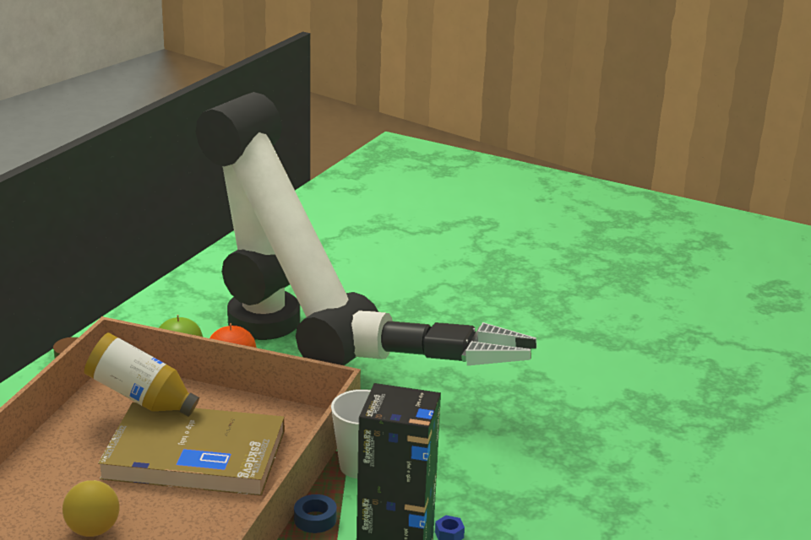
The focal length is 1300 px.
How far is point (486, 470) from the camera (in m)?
1.717
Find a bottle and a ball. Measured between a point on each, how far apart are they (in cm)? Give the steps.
Bottle: pixel (138, 376), depth ~ 172.4 cm
Ball: pixel (90, 508), depth ~ 153.0 cm
Gap in the image plane ~ 14.0 cm
Depth gap = 172.4 - 153.0 = 19.4 cm
Total distance = sqrt(gap in the image plane**2 + depth gap**2) = sqrt(14.0**2 + 19.4**2) = 23.9 cm
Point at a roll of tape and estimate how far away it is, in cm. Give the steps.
Location: (315, 521)
Opposite edges: (294, 513), (335, 513)
Apparent size = 335 - 294 = 41 px
True size ~ 5.1 cm
Distance = focal length * true size / apparent size = 1300 * 5.1 / 41 = 161.7 cm
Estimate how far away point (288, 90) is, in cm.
277.0
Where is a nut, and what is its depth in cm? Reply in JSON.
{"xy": [449, 528], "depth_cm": 160.3}
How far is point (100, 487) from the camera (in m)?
1.549
